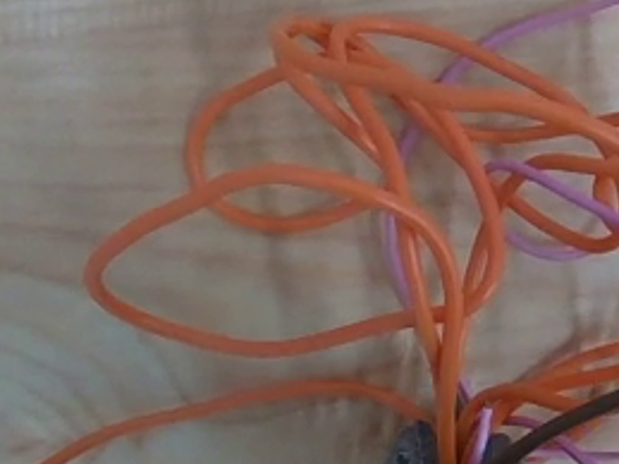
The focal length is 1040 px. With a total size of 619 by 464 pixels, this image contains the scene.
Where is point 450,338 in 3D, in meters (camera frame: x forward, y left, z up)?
(0.131, -0.018, -0.014)

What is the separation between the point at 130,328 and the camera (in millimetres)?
144

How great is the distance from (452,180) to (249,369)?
39 mm

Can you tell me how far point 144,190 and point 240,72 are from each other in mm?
20

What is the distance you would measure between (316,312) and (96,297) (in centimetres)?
2.9

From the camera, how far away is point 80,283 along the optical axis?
0.142 metres

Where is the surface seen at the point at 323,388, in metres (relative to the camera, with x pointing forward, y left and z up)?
(0.146, -0.002, -0.022)

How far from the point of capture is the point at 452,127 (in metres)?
0.131

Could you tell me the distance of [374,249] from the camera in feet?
0.466

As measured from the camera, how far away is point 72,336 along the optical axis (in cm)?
14.4

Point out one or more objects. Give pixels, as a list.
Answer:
- cables [515, 228]

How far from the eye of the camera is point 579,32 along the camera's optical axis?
135 millimetres

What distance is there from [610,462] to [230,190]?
0.067 metres

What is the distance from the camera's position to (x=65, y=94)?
5.34 inches

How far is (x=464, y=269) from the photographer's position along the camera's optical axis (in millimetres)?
144
